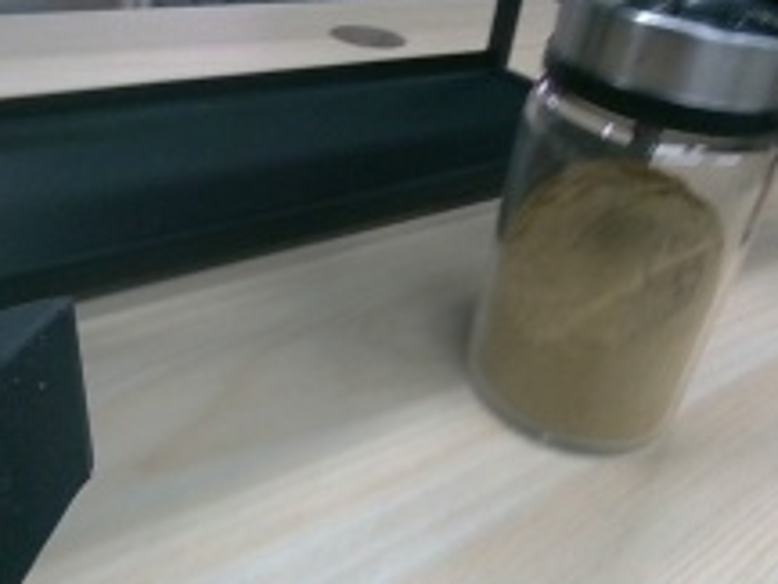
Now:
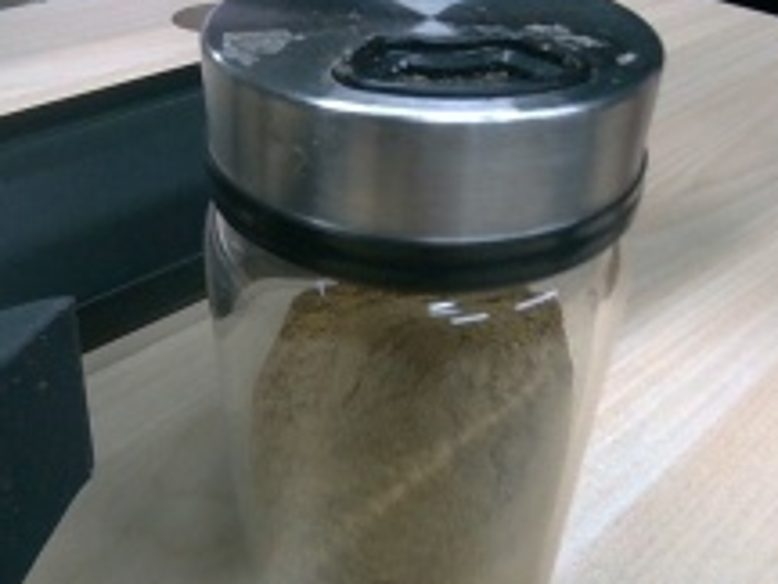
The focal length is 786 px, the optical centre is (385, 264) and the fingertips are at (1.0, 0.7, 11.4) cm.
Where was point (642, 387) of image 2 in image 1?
[734, 320]
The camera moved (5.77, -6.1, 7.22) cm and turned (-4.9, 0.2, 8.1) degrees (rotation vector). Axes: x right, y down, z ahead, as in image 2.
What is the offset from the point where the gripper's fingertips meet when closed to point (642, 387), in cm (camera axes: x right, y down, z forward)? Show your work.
Match in image 1: (734, 320)
Lens distortion: small
With the camera's turn undone = (734, 320) rotated by (4.9, -0.2, -8.1) degrees = (730, 203)
Disparity in y = 203 - 387 = -184 px
Pixels from centre = 203 - 264 = -61 px
Depth = (focal length * move down - pixels from centre * move ahead) / disparity = (786 * (-6.1) - (-61) * 7.22) / (-184) = (-4794.6 - (-440.42)) / (-184) = -4354.18 / (-184) = 23.7 cm
Right of the camera = (x - centre x) * depth / focal length = (642 - 385) * 23.7 / 786 = 7.7 cm
Down from the camera = (y - centre y) * depth / focal length = (387 - 264) * 23.7 / 786 = 3.7 cm
Offset = (right, down, depth) - fingertips = (7.7, 3.7, 23.7) - (1.0, 0.7, 11.4) = (6.7, 3.0, 12.3) cm
Would the fingertips close on that exact spot? no
